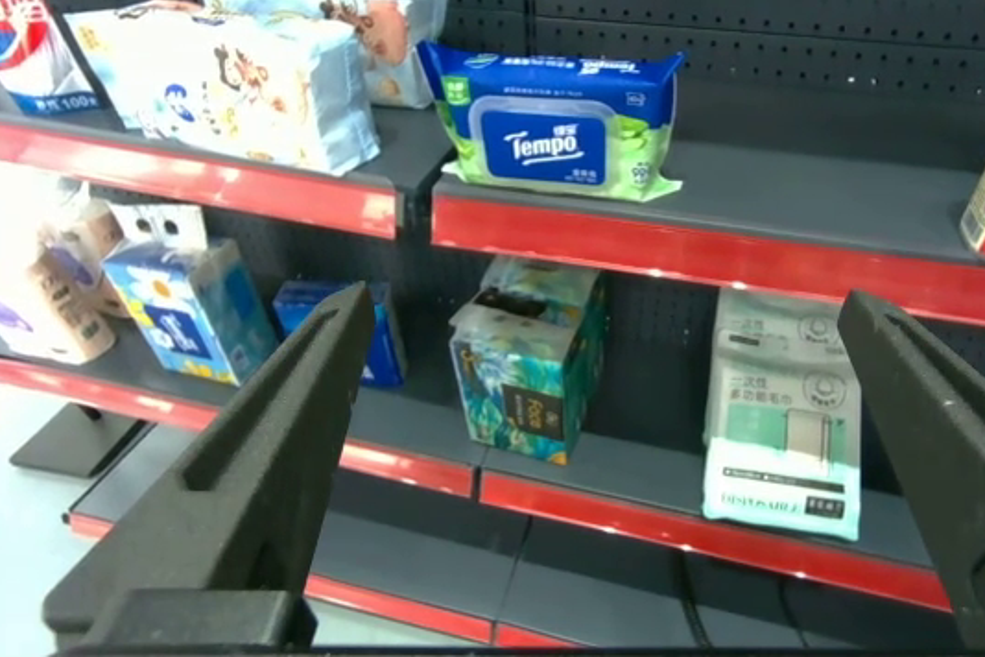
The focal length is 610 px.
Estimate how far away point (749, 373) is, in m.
0.73
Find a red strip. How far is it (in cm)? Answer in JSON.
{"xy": [310, 198], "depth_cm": 50.0}
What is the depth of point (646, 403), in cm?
82.5
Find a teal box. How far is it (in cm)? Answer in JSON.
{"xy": [187, 286], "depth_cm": 70.9}
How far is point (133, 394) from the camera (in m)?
0.81
